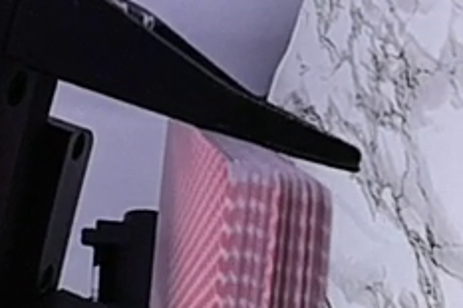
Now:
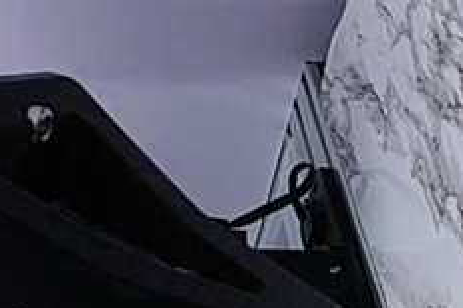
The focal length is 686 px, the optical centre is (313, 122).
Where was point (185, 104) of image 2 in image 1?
[137, 128]
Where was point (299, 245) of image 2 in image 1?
hidden
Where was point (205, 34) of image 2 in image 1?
hidden
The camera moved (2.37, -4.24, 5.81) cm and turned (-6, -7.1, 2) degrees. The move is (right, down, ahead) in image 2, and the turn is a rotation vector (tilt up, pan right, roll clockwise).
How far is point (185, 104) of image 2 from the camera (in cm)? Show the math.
In image 1: (137, 128)
Lens distortion: small
Without the rotation = (137, 128) rotated by (6, 7.1, -2) degrees = (224, 61)
Shift in y = 61 - 104 = -43 px
Pixels from centre = 61 - 122 = -61 px
Depth = (focal length × move down - pixels from centre × move ahead) / shift = (686 × (-4.24) - (-61) × 5.81) / (-43) = (-2908.64 - (-354.41)) / (-43) = -2554.23 / (-43) = 59.4 cm
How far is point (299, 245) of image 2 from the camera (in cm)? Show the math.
In image 1: hidden, so can't triangulate
Depth by eye ≈ 53.9 cm
